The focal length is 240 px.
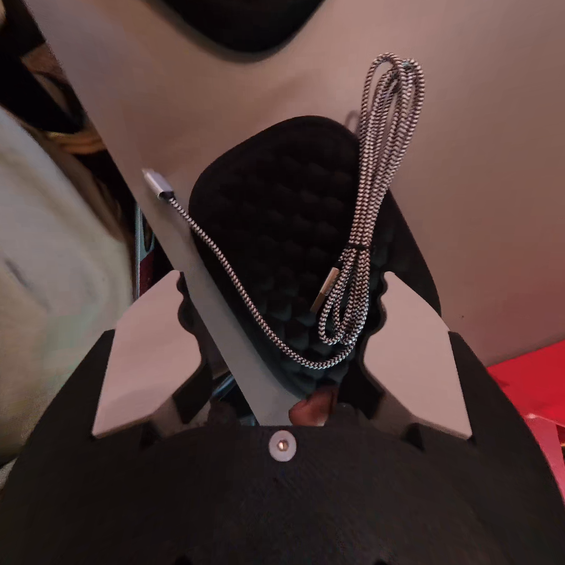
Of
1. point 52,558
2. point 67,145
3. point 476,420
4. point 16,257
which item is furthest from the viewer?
point 67,145

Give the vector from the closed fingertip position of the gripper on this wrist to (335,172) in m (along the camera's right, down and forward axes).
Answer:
(0.033, -0.060, 0.003)

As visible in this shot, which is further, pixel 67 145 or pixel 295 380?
pixel 67 145

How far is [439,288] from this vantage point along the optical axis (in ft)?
0.57

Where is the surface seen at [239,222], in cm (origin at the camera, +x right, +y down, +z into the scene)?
(-2.7, -3.7, 14.7)

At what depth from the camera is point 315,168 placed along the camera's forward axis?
0.15 meters

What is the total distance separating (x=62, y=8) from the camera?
14.3 cm

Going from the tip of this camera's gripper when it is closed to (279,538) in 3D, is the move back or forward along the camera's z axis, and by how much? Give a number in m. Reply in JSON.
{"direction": "back", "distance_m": 0.106}

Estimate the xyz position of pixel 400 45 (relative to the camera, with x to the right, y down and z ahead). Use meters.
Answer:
(0.078, -0.157, 0.157)

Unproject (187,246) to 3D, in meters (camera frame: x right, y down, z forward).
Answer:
(-0.064, -0.025, 0.161)

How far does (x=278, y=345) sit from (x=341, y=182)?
0.350ft

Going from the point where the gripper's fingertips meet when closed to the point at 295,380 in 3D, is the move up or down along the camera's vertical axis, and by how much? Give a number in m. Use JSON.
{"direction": "down", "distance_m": 0.072}

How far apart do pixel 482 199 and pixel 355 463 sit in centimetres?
20.2

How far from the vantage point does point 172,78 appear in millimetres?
151

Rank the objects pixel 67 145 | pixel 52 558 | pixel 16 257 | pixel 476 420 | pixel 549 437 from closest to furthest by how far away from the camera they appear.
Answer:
pixel 52 558, pixel 476 420, pixel 549 437, pixel 16 257, pixel 67 145

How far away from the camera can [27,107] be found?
0.26m

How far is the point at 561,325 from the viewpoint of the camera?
0.600 feet

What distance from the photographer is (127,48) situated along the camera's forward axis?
14.7cm

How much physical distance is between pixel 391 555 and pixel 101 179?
30.7 cm

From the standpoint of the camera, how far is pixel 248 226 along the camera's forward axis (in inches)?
5.78

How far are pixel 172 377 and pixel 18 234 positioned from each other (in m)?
0.18

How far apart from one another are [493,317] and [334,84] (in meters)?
0.20

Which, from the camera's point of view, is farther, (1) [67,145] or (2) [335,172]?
(1) [67,145]

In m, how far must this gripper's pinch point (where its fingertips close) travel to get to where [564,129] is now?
0.23

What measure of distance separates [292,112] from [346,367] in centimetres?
17.3

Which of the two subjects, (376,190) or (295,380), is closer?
(376,190)

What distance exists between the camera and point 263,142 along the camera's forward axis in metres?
0.15
